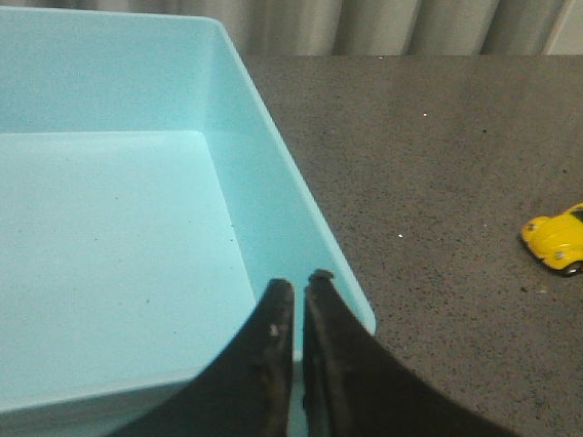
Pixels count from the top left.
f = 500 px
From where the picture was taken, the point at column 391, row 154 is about 47.4 cm away.
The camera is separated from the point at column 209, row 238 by 34.0 cm.
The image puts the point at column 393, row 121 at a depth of 52.8 cm.
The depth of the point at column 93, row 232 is 32.8 cm.
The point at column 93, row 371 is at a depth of 25.8 cm.
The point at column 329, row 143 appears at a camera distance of 47.2 cm.
